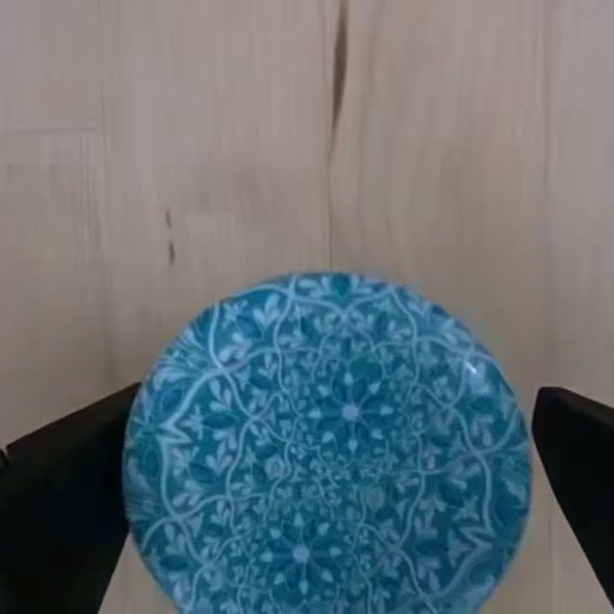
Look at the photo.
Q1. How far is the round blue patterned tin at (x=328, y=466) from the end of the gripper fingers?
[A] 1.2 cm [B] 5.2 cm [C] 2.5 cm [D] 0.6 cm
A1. [C] 2.5 cm

